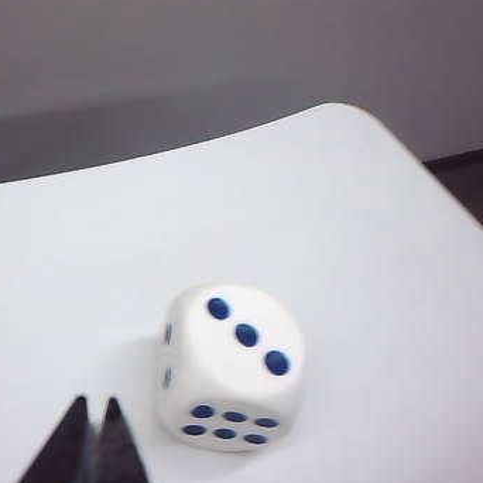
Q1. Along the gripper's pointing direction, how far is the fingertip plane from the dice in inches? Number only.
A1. 8.6

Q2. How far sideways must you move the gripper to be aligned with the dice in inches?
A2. 2.1 right

